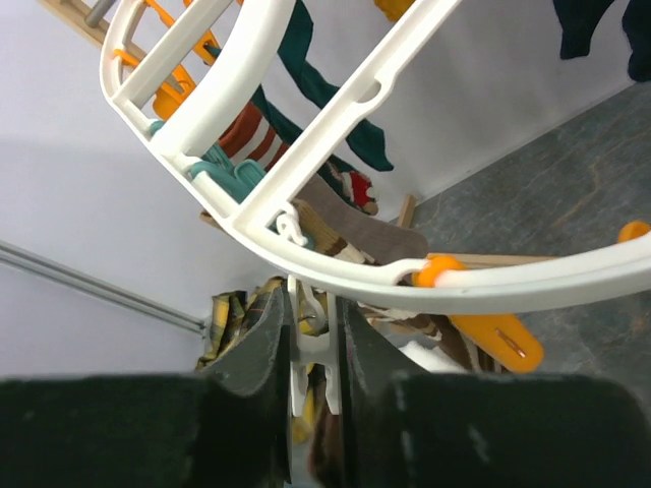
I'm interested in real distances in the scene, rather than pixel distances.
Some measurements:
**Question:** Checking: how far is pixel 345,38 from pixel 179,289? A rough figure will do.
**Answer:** 700 millimetres

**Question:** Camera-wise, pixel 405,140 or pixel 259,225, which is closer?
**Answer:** pixel 259,225

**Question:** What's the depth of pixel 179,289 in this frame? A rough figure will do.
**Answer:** 971 millimetres

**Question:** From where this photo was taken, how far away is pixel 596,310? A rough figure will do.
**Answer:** 488 millimetres

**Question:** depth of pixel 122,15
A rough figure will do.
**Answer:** 277 millimetres

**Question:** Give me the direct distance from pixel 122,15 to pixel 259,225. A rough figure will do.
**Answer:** 238 millimetres

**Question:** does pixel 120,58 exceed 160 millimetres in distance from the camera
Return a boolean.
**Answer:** true

